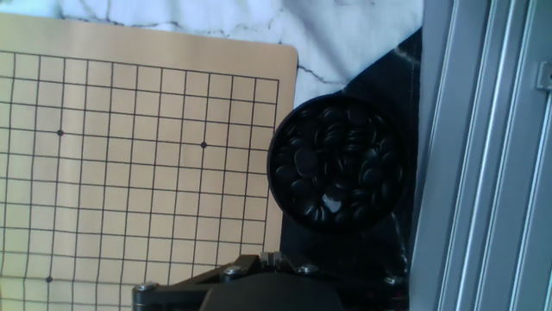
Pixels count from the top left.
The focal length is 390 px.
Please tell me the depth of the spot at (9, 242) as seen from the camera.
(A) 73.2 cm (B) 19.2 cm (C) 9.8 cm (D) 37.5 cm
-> D
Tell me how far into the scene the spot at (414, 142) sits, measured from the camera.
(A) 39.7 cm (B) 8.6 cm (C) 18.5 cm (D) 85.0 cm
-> A
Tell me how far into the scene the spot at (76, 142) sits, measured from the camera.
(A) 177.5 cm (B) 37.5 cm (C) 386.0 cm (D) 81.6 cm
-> B
